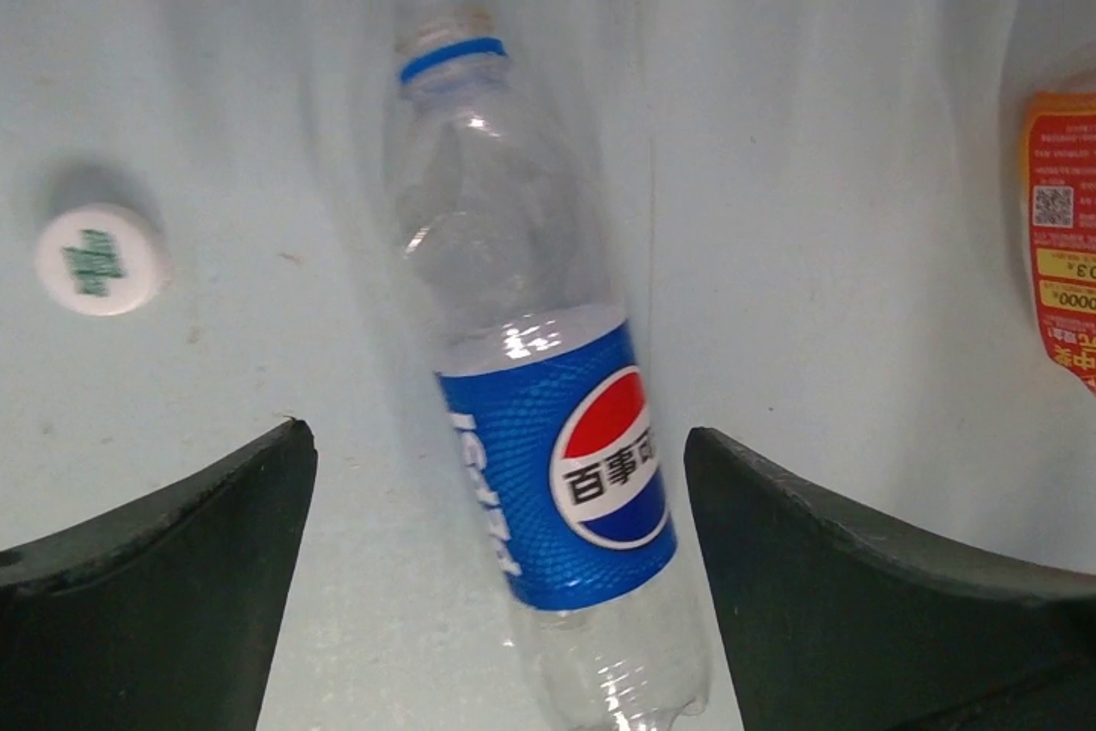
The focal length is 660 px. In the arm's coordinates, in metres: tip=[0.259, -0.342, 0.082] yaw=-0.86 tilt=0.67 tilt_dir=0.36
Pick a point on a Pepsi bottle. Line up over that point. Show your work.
Pepsi bottle: at (588, 617)
Spot straight below the gripper: (465, 402)
Gap right in the picture ≈ 0.033 m
Gap up in the picture ≈ -0.065 m
Picture right, in the arm's axes = (cos(yaw), sin(yaw)) = (cos(-0.86), sin(-0.86)) = (0.652, -0.758)
Picture up, in the arm's axes = (-sin(yaw), cos(yaw)) = (0.758, 0.652)
Move = gap right * picture right + gap up * picture up = 0.033 * (0.652, -0.758) + (-0.065) * (0.758, 0.652) = (-0.028, -0.067) m
Target = tip + move = (0.259, -0.342) + (-0.028, -0.067) = (0.231, -0.409) m
Length of the move = sqrt((-0.028)^2 + (-0.067)^2) = 0.073 m
Lined up before the move (within 0.02 m)? 0.073 >= 0.02, so no
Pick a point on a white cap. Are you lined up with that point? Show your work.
White cap: at (99, 258)
Spot straight below the gripper: (465, 402)
Gap right in the picture ≈ -0.094 m
Gap up in the picture ≈ 0.039 m
Picture right, in the arm's axes = (cos(yaw), sin(yaw)) = (cos(-0.86), sin(-0.86)) = (0.652, -0.758)
Picture up, in the arm's axes = (-sin(yaw), cos(yaw)) = (0.758, 0.652)
Move = gap right * picture right + gap up * picture up = -0.094 * (0.652, -0.758) + 0.039 * (0.758, 0.652) = (-0.032, 0.097) m
Target = tip + move = (0.259, -0.342) + (-0.032, 0.097) = (0.227, -0.245) m
Length of the move = sqrt((-0.032)^2 + 0.097^2) = 0.102 m
Lined up (within 0.02 m)? 0.102 >= 0.02, so no
